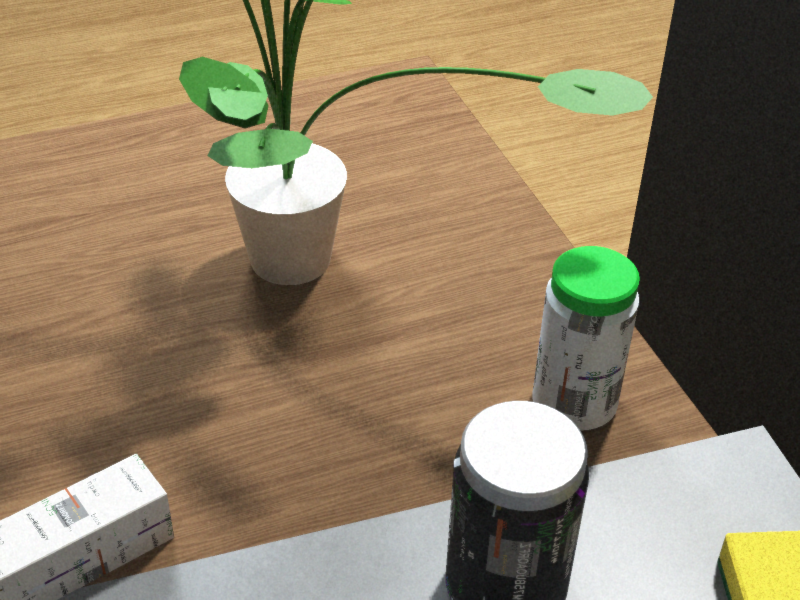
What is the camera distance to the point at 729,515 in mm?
815

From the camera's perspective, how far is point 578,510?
26.99 inches

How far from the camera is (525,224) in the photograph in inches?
40.64

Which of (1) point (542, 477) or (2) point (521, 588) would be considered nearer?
(1) point (542, 477)

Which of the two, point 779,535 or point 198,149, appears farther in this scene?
point 198,149

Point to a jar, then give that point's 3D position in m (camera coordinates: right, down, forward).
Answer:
(586, 334), at (0.119, 0.022, 0.799)

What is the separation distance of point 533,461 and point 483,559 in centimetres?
6.8

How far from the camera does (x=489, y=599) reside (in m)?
0.721

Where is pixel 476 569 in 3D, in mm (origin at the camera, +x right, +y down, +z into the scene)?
(43, 152, 710)

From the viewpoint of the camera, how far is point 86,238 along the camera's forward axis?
100.8 centimetres

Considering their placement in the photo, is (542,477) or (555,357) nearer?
(542,477)

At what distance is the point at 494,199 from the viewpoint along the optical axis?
1.056 metres

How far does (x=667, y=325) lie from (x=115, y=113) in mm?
1204

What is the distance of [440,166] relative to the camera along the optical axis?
108.8 cm

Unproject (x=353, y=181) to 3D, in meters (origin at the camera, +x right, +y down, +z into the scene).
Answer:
(-0.040, -0.101, 1.070)

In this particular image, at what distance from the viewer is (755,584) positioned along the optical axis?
74.1 cm

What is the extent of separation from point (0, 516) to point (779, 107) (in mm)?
790

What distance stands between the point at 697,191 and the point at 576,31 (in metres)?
1.237
